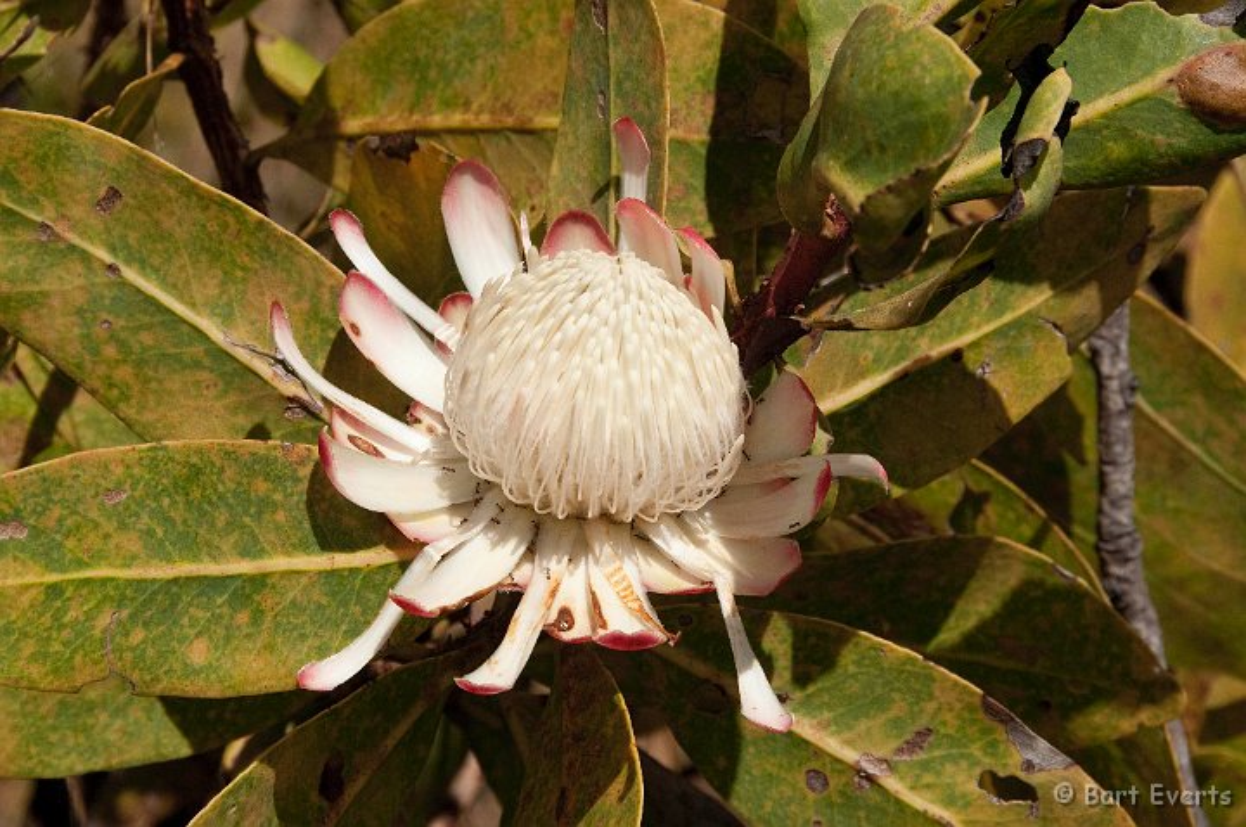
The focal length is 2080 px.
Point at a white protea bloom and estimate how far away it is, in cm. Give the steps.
Pixel: (568, 431)
Edges: (334, 234), (770, 587)
Size in pixels = √((770 - 334)² + (587 - 234)²) = 561 px
Real size ≈ 8.3 cm
Distance = focal length × real size / size in pixels = 2080 × 8.3 / 561 = 30.8 cm
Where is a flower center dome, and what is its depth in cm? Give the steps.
Pixel: (597, 391)
Edges: (459, 346), (743, 440)
Size in pixels = √((743 - 459)² + (440 - 346)²) = 299 px
Real size ≈ 4.4 cm
Distance = focal length × real size / size in pixels = 2080 × 4.4 / 299 = 30.6 cm
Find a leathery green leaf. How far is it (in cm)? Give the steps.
Pixel: (995, 630)
Edges: (809, 554), (1179, 703)
Size in pixels = √((1179 - 809)² + (703 - 554)²) = 399 px
Real size ≈ 7.1 cm
Distance = focal length × real size / size in pixels = 2080 × 7.1 / 399 = 37.0 cm
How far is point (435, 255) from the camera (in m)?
0.35
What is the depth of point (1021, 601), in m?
0.37
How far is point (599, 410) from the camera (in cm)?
30.3
